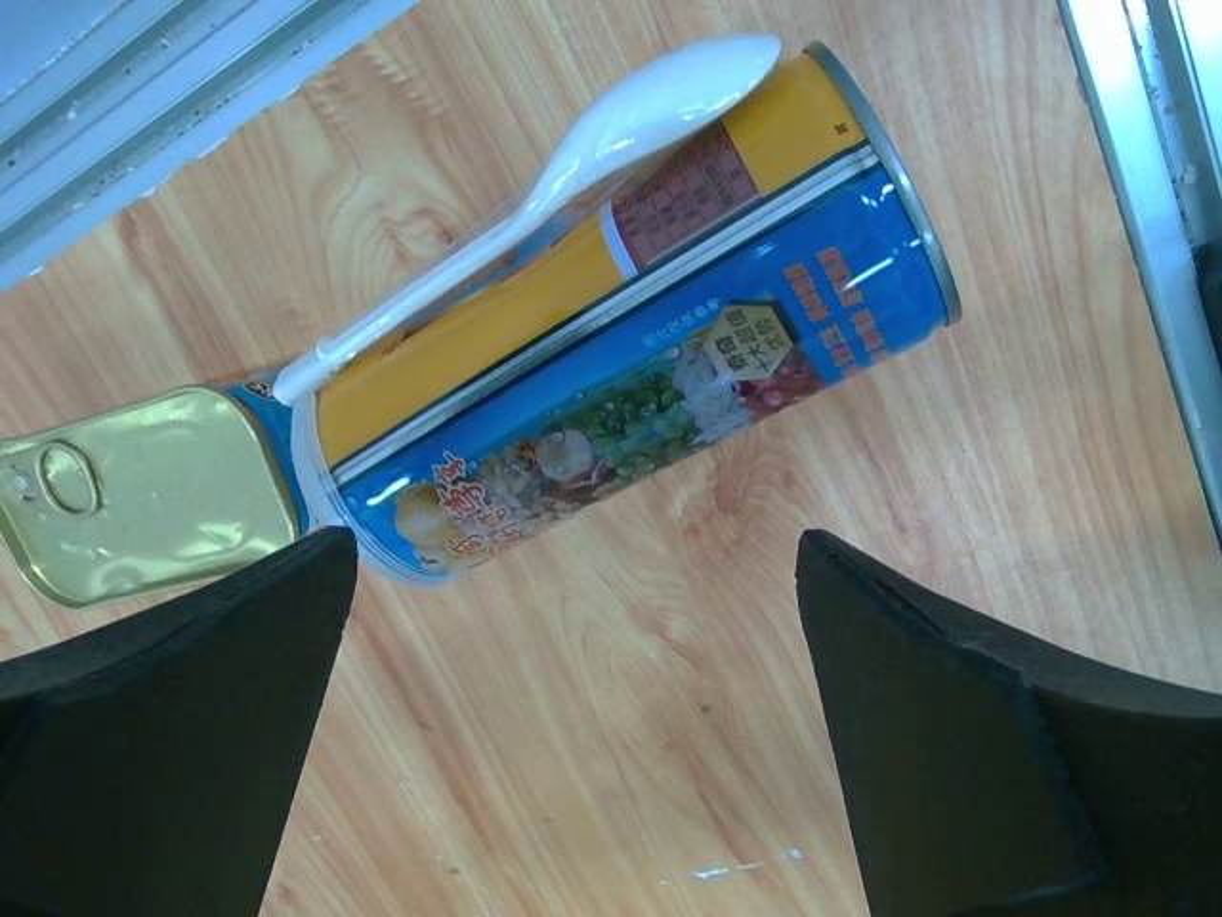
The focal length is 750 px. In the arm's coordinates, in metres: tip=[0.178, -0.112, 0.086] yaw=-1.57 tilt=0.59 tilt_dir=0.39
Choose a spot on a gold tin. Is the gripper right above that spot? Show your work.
Gold tin: at (155, 495)
Spot straight below the gripper: (600, 510)
Offset right in the image ≈ -0.128 m
Offset up in the image ≈ -0.011 m (measured parallel to the ground, though from here the point appears above the landing spot)
Image right, in the arm's axes = (cos(yaw), sin(yaw)) = (cos(-1.57), sin(-1.57)) = (0.001, -1.000)
Image up, in the arm's axes = (-sin(yaw), cos(yaw)) = (1.000, 0.001)
Move = offset right × image right + offset up × image up = -0.128 × (0.001, -1.000) + (-0.011) × (1.000, 0.001) = (-0.011, 0.128) m
Goal = tip + move = (0.178, -0.112) + (-0.011, 0.128) = (0.167, 0.016) m
Length of the move = √((-0.011)² + 0.128²) = 0.128 m
Lined up (within 0.02 m)? 0.128 ≥ 0.02, so no
